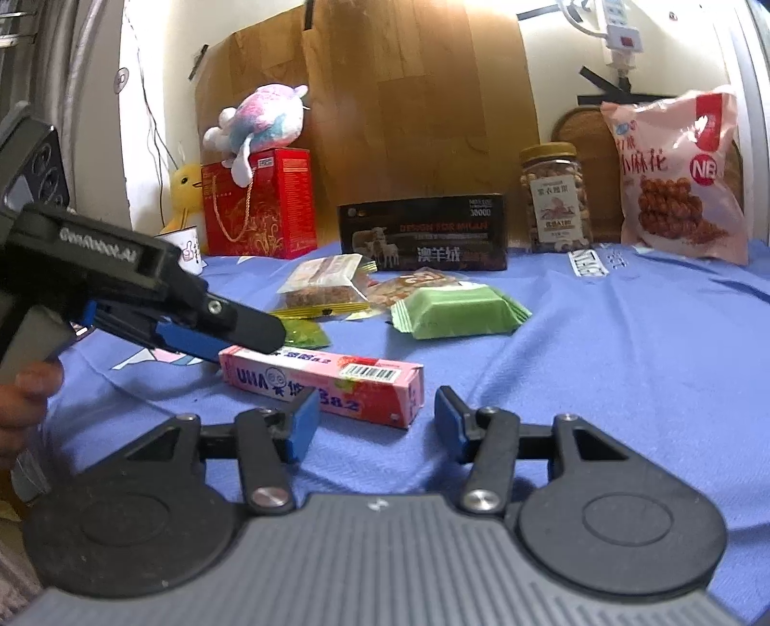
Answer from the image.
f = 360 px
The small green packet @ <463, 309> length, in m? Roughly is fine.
0.09 m
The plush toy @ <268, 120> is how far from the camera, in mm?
527 mm
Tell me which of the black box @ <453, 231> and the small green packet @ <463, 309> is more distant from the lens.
the black box
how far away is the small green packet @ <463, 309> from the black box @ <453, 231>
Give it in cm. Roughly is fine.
19 cm
